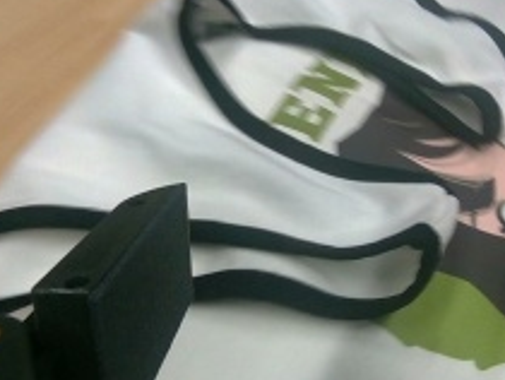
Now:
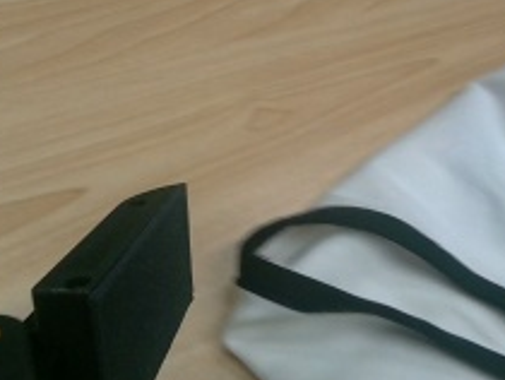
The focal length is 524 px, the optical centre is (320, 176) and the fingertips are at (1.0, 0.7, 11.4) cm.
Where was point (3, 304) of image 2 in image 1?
out of view
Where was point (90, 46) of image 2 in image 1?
out of view
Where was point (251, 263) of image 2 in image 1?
out of view
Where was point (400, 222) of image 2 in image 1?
[50, 207]
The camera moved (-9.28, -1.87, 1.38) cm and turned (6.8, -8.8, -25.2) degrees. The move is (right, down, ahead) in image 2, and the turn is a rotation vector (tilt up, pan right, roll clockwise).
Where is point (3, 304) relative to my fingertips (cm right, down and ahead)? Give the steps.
Match in image 1: out of view, so can't triangulate
Depth by eye ≈ 13.9 cm
Right of the camera = (x − centre x) × depth / focal length = (3 − 320) × 13.9 / 524 = -8.4 cm
Down from the camera = (y − centre y) × depth / focal length = (304 − 176) × 13.9 / 524 = 3.4 cm
From the fingertips = (right, down, depth) − fingertips = (-8.4, 3.4, 13.9) − (1.0, 0.7, 11.4) = (-9.4, 2.7, 2.5) cm
Is that point where the fingertips would close? no
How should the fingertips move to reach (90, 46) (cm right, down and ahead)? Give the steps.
Match in image 1: out of view, so can't triangulate
Depth by eye ≈ 21.2 cm
Right of the camera = (x − centre x) × depth / focal length = (90 − 320) × 21.2 / 524 = -9.3 cm
Down from the camera = (y − centre y) × depth / focal length = (46 − 176) × 21.2 / 524 = -5.3 cm
From the fingertips = (right, down, depth) − fingertips = (-9.3, -5.3, 21.2) − (1.0, 0.7, 11.4) = (-10.3, -6.0, 9.8) cm
Is that point where the fingertips would close? no
